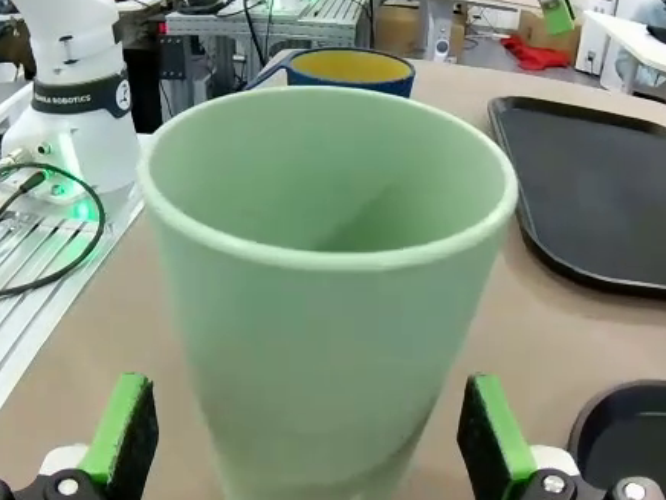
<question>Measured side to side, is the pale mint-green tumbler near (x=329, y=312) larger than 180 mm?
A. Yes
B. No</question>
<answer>B. No</answer>
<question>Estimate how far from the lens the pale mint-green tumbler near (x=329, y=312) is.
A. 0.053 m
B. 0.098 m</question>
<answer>B. 0.098 m</answer>
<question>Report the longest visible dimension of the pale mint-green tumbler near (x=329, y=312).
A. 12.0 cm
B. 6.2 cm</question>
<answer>A. 12.0 cm</answer>
